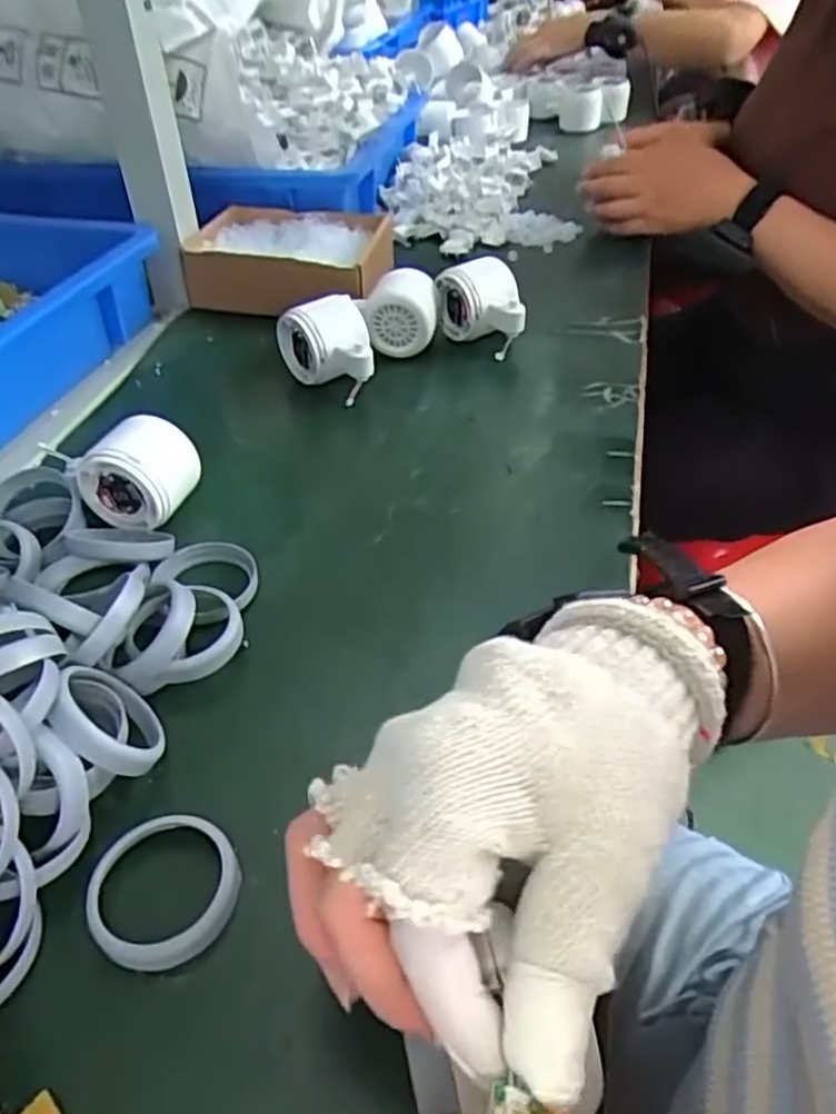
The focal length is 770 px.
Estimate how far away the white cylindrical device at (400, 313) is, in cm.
62.1
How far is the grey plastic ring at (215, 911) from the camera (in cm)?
31.3
